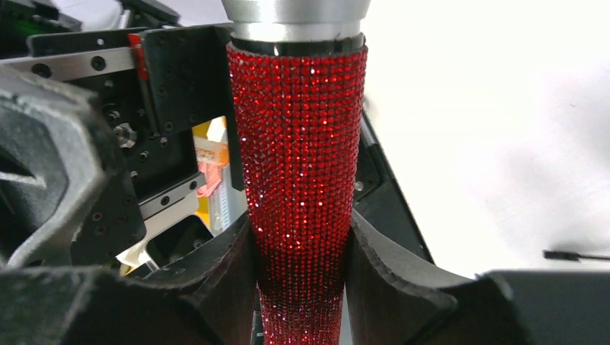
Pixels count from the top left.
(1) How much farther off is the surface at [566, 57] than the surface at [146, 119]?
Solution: 12.9 centimeters.
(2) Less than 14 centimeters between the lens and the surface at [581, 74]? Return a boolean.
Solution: False
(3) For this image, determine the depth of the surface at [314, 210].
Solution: 9.6 centimeters.
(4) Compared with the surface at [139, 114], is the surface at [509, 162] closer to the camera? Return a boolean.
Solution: False
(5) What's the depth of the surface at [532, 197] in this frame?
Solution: 28.9 centimeters.
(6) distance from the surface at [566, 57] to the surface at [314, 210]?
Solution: 33.4 centimeters.
